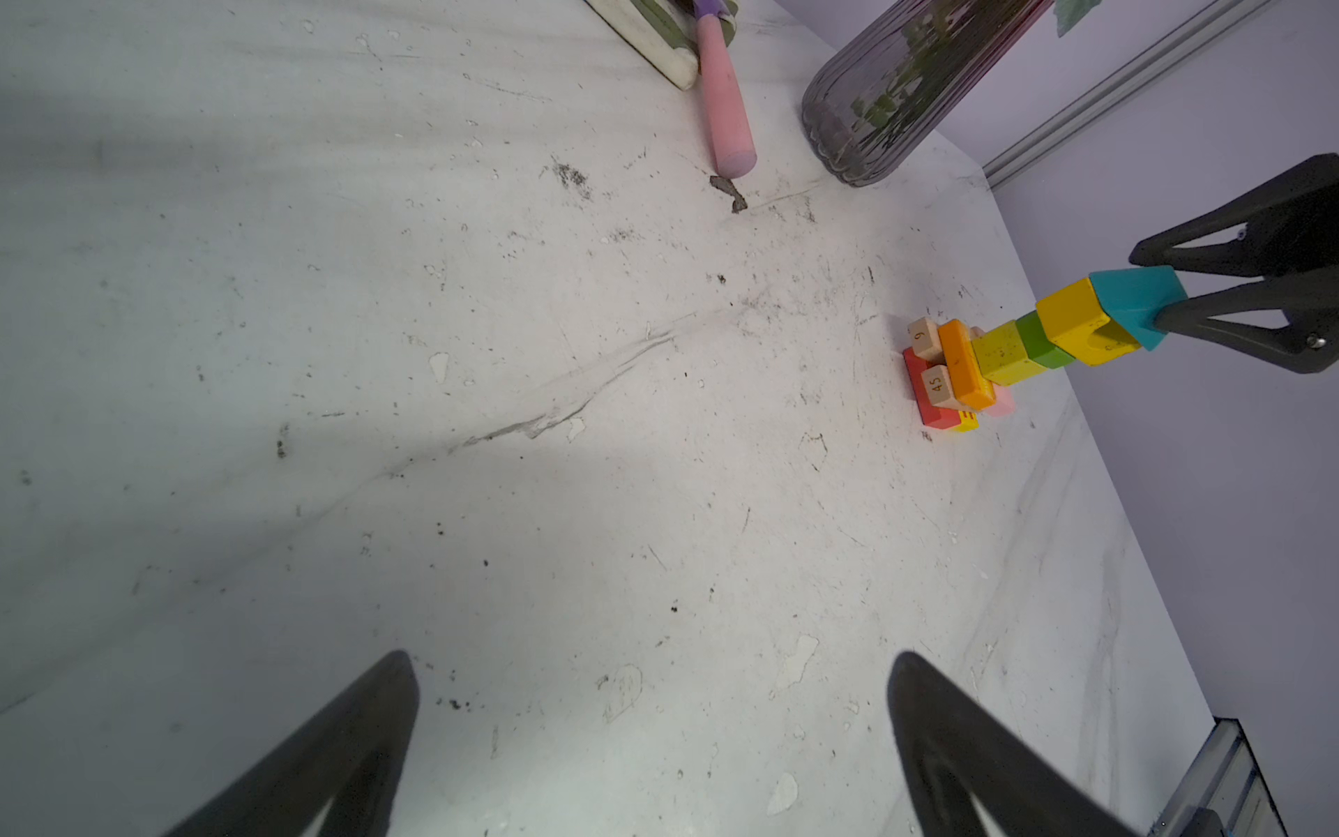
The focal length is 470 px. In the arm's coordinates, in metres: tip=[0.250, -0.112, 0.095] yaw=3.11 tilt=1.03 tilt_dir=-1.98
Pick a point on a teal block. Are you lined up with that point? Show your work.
Teal block: pixel (1137, 291)
Going straight down, the gripper lands at: (524, 677)
Error right in the image ≈ 0.299 m
Error up in the image ≈ 0.183 m
Image right, in the arm's axes = (cos(yaw), sin(yaw)) = (cos(3.11), sin(3.11)) = (-1.000, 0.032)
Image up, in the arm's axes = (-sin(yaw), cos(yaw)) = (-0.032, -1.000)
Move = error right × image right + error up × image up = 0.299 × (-1.000, 0.032) + 0.183 × (-0.032, -1.000) = (-0.305, -0.173) m
New position = tip + move = (0.250, -0.112) + (-0.305, -0.173) = (-0.055, -0.285) m
Length of the move = √((-0.305)² + (-0.173)²) = 0.351 m
Lined up (within 0.02 m)? 0.351 ≥ 0.02, so no
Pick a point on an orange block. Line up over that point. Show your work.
Orange block: pixel (973, 390)
Going straight down, the gripper lands at: (524, 677)
Error right in the image ≈ 0.282 m
Error up in the image ≈ 0.159 m
Image right, in the arm's axes = (cos(yaw), sin(yaw)) = (cos(3.11), sin(3.11)) = (-1.000, 0.032)
Image up, in the arm's axes = (-sin(yaw), cos(yaw)) = (-0.032, -1.000)
Move = error right × image right + error up × image up = 0.282 × (-1.000, 0.032) + 0.159 × (-0.032, -1.000) = (-0.287, -0.150) m
New position = tip + move = (0.250, -0.112) + (-0.287, -0.150) = (-0.037, -0.262) m
Length of the move = √((-0.287)² + (-0.150)²) = 0.324 m
Lined up already (within 0.02 m)? 0.324 ≥ 0.02, so no
